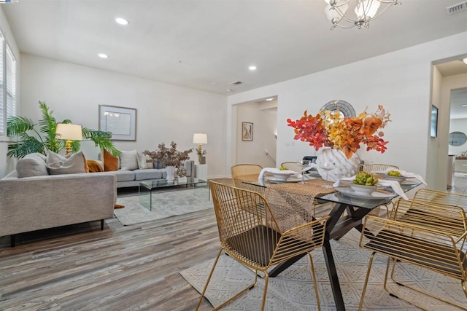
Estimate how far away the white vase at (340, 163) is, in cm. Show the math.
Endpoints: (315, 163), (360, 163)
True size ~ 35.5 cm
Size in the image = 360 - 315 = 45 px
Focal length ~ 210 px
Distance from the camera = focal length * true size / size in the image = 210 * 35.5 / 45 = 165.7 cm
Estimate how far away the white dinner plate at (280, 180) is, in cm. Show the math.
Endpoints: (264, 179), (301, 180)
True size ~ 30.0 cm
Size in the image = sqrt((301 - 264)**2 + (180 - 179)**2) = 37 px
Distance from the camera = focal length * true size / size in the image = 210 * 30.0 / 37 = 170.3 cm
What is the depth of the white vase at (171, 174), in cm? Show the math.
Endpoints: (171, 165), (171, 182)
True size ~ 30.0 cm
Size in the image = 182 - 165 = 17 px
Distance from the camera = focal length * true size / size in the image = 210 * 30.0 / 17 = 370.6 cm
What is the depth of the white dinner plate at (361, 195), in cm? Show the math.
Endpoints: (335, 188), (396, 196)
True size ~ 39.6 cm
Size in the image = sqrt((396 - 335)**2 + (196 - 188)**2) = 62 px
Distance from the camera = focal length * true size / size in the image = 210 * 39.6 / 62 = 134.1 cm
